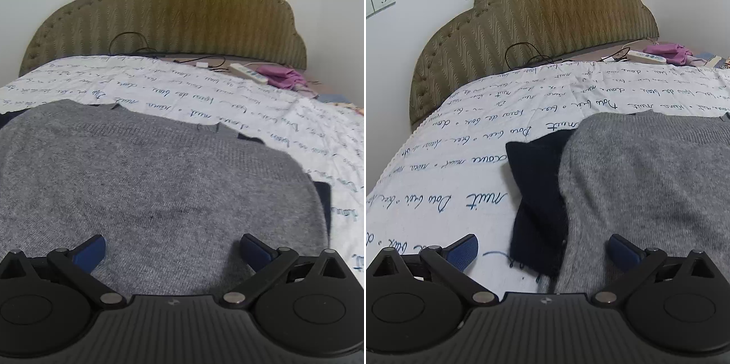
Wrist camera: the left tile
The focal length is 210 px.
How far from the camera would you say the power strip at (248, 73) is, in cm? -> I'd say 70.3 cm.
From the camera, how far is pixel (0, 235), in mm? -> Its depth is about 119 mm.
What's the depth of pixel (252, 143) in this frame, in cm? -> Around 23.6 cm.
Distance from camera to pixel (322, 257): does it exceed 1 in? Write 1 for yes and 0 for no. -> 1
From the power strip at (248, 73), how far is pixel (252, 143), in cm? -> Somewhere around 62.3 cm.
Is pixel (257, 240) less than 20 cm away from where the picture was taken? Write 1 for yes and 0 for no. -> 1
